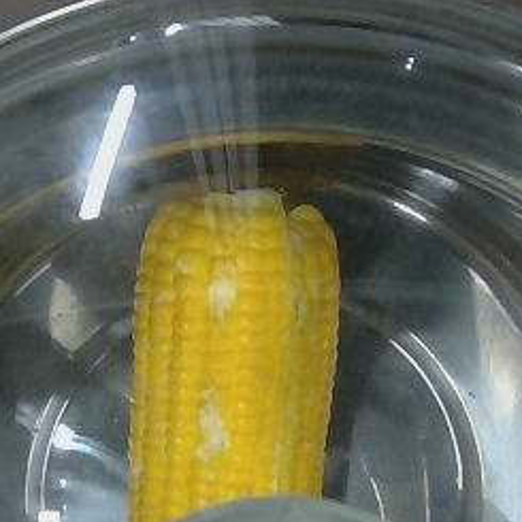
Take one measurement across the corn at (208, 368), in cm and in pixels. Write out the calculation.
Actual size: about 5.0 cm
Endpoints: (132, 365), (334, 374)
Size in the image = sqrt((334 - 132)^2 + (374 - 365)^2) = 202 px
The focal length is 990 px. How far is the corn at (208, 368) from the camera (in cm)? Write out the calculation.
Depth = focal length * actual size / size in the image = 990 * 5.0 / 202 = 24.5 cm
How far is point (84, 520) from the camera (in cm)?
30.1
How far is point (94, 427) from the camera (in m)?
0.297
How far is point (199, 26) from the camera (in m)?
0.191
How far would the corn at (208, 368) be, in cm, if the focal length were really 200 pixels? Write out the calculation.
Depth = focal length * actual size / size in the image = 200 * 5.0 / 202 = 5.0 cm
